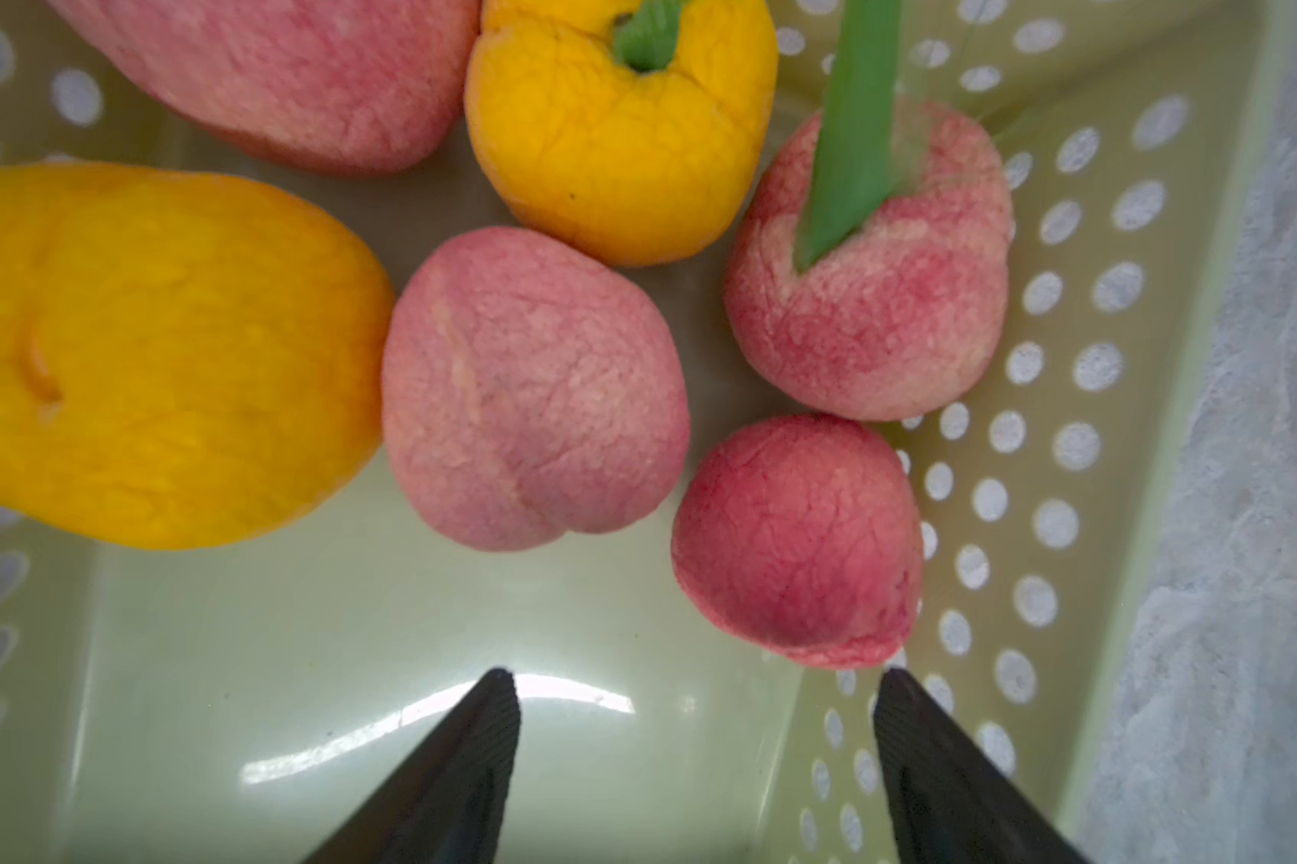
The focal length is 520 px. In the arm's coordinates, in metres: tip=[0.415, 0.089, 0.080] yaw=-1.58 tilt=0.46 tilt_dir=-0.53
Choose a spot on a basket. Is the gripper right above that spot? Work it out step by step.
Basket: at (222, 686)
Where the gripper would land: (654, 566)
Offset right in the picture ≈ -0.112 m
Offset up in the picture ≈ -0.020 m
Picture right, in the arm's axes = (cos(yaw), sin(yaw)) = (cos(-1.58), sin(-1.58)) = (-0.009, -1.000)
Picture up, in the arm's axes = (-sin(yaw), cos(yaw)) = (1.000, -0.009)
Move = offset right · picture right + offset up · picture up = -0.112 · (-0.009, -1.000) + (-0.020) · (1.000, -0.009) = (-0.019, 0.112) m
Goal = tip + move = (0.415, 0.089) + (-0.019, 0.112) = (0.396, 0.201) m
Distance to move = √((-0.019)² + 0.112²) = 0.114 m
Lined up (within 0.02 m)? 0.114 ≥ 0.02, so no
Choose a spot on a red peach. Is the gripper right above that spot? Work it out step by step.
Red peach: at (874, 333)
Where the gripper would land: (654, 566)
Offset right in the picture ≈ 0.033 m
Offset up in the picture ≈ 0.063 m
Picture right, in the arm's axes = (cos(yaw), sin(yaw)) = (cos(-1.58), sin(-1.58)) = (-0.009, -1.000)
Picture up, in the arm's axes = (-sin(yaw), cos(yaw)) = (1.000, -0.009)
Move = offset right · picture right + offset up · picture up = 0.033 · (-0.009, -1.000) + 0.063 · (1.000, -0.009) = (0.063, -0.034) m
Goal = tip + move = (0.415, 0.089) + (0.063, -0.034) = (0.478, 0.055) m
Distance to move = √(0.063² + (-0.034)²) = 0.072 m
Lined up (within 0.02 m)? 0.072 ≥ 0.02, so no
